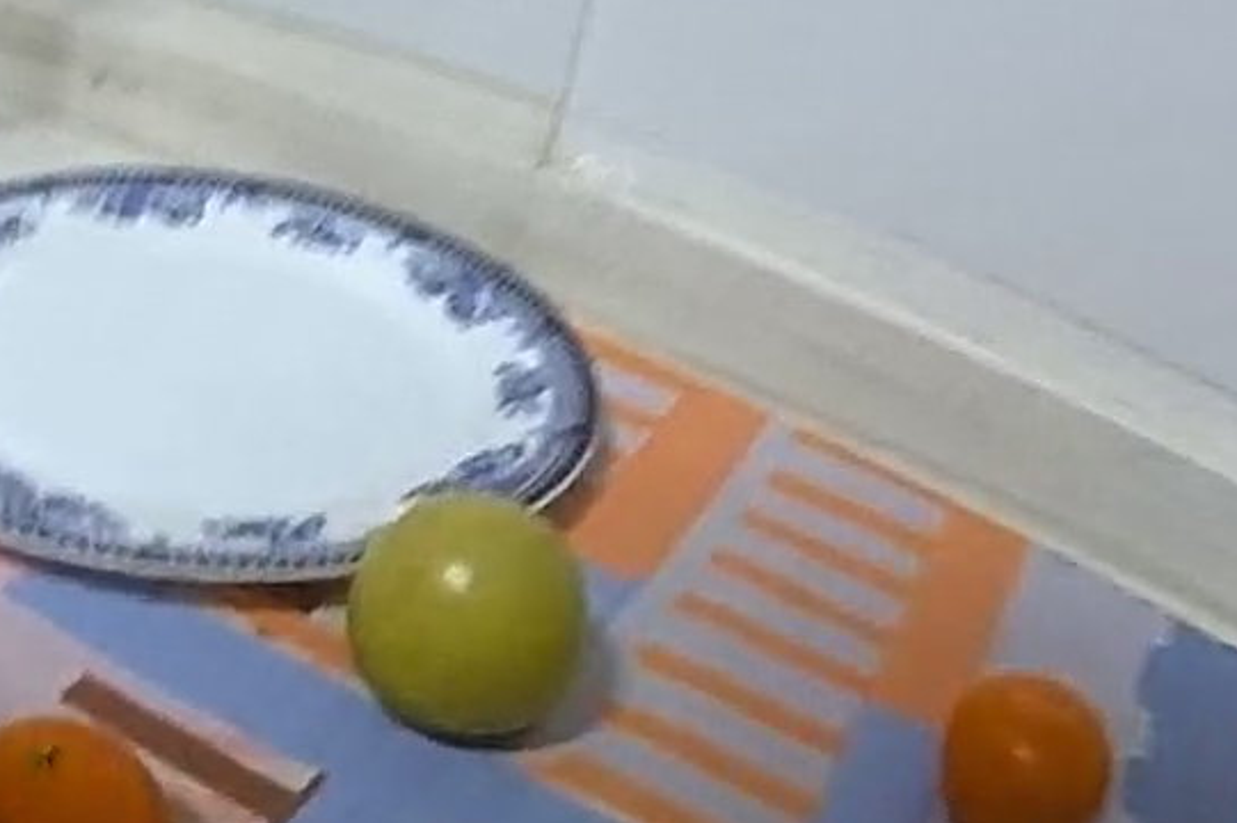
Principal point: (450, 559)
Give the 3D coordinates of the green apple relative to the camera origin, in centimeters, with the axis convention x right, y down, z forward.
(-0.2, 0.3, 27.0)
